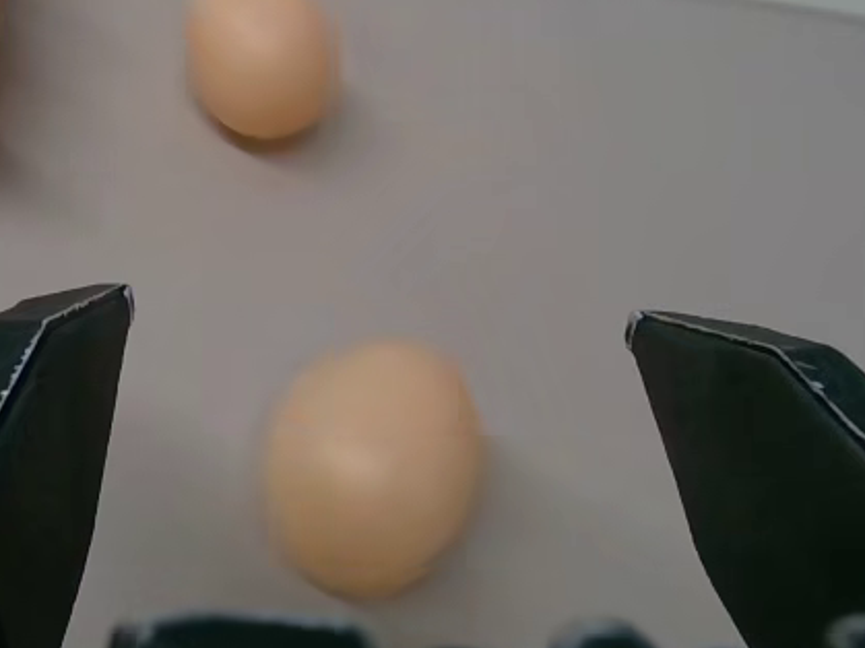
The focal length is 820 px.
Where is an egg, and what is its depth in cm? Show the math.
Location: (372, 450)
Edge pixels: (373, 343), (373, 599)
Span in pixels = 599 - 343 = 256 px
True span ~ 4.9 cm
Distance from the camera = focal length * true span / span in pixels = 820 * 4.9 / 256 = 15.7 cm
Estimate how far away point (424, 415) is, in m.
0.156
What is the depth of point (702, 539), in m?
0.085
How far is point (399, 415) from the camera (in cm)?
15.5
